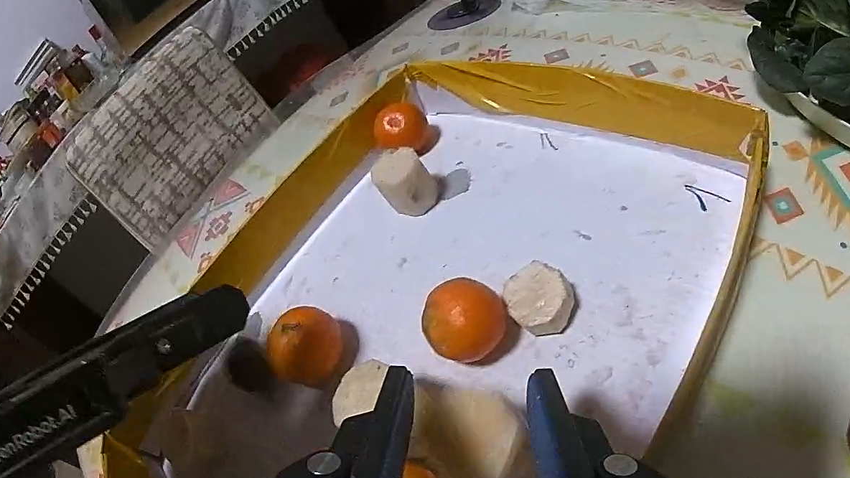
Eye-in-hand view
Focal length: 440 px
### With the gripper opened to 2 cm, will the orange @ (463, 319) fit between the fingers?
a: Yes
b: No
b

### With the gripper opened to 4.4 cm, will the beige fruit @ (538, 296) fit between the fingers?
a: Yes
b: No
a

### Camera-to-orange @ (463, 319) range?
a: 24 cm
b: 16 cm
b

